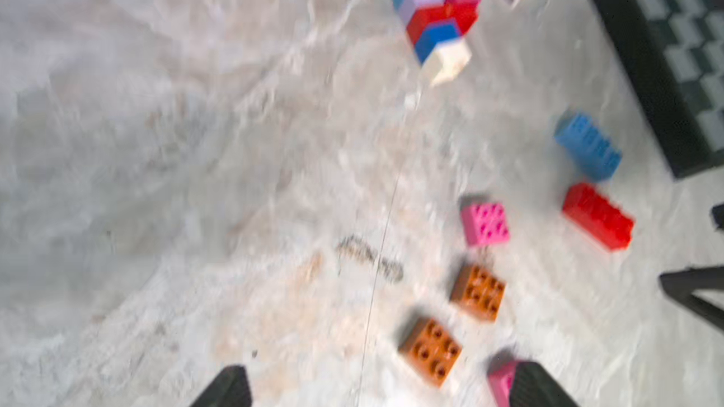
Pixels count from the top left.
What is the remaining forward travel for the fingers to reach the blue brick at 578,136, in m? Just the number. 0.289
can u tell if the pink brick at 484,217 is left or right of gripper right
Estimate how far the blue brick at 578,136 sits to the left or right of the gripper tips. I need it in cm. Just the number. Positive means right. +20.1
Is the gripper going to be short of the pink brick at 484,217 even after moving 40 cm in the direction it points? nope
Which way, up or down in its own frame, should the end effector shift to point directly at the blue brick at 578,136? down
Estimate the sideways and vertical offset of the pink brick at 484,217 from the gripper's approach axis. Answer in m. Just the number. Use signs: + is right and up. (+0.088, -0.089)
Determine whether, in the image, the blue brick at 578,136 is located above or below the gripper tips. above
